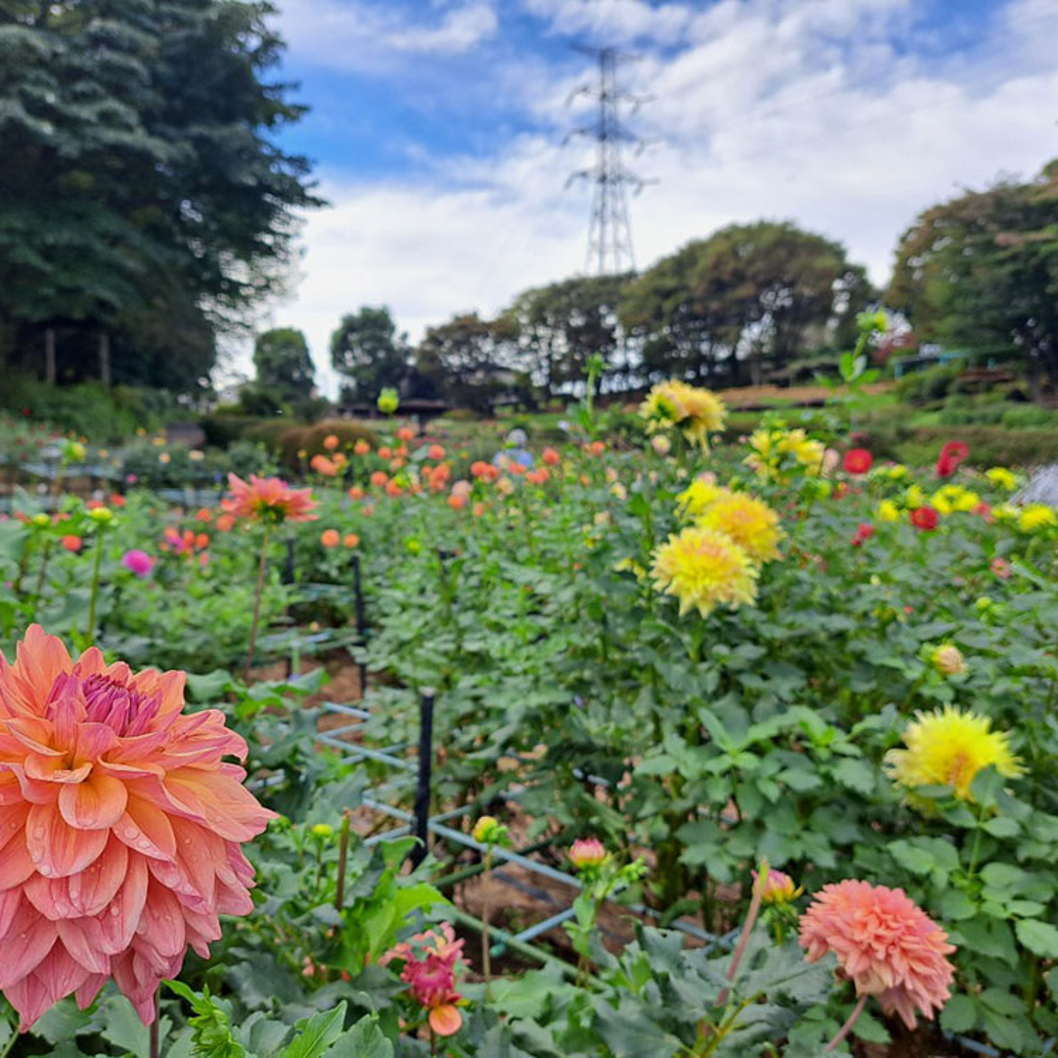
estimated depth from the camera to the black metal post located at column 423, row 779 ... 1.4m
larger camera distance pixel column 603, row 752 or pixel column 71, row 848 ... Pixel column 603, row 752
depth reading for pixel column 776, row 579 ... 1.5m
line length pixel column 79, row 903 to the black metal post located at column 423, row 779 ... 0.9m
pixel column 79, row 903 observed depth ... 0.5m
